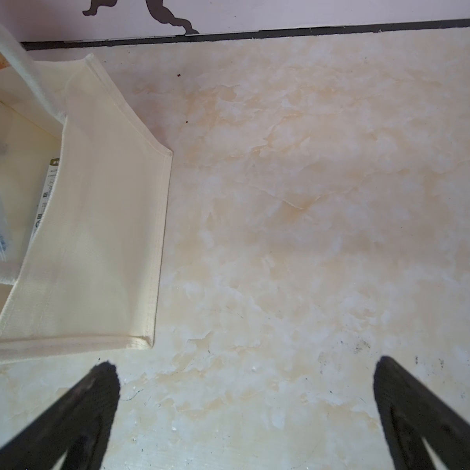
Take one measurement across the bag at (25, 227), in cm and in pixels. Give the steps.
True span ≈ 18.0 cm
Edge pixels: (25, 54), (25, 359)
Apparent span = 359 − 54 = 305 px
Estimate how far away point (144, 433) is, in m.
0.268
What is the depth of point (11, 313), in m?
0.171
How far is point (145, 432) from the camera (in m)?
0.268
